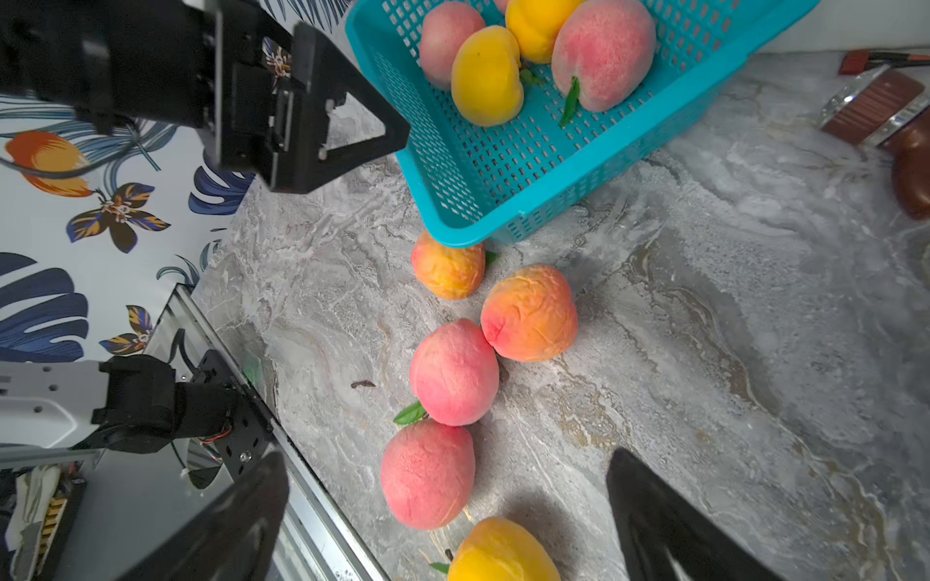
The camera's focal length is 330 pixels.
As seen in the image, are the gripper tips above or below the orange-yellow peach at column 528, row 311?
Below
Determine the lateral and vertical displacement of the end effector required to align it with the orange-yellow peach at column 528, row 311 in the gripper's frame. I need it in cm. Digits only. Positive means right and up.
+5.3, -3.1
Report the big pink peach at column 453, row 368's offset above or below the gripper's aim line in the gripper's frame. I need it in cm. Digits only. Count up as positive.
-6.9
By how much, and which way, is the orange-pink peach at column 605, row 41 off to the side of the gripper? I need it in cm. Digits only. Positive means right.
+11.7
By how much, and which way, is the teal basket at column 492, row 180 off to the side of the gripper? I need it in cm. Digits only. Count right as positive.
+4.2
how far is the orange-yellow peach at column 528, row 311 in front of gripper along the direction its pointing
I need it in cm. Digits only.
13.6
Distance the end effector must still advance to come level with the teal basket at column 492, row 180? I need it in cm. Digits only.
29.9
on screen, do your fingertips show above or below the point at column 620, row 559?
Above
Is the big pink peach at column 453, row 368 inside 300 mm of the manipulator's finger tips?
Yep
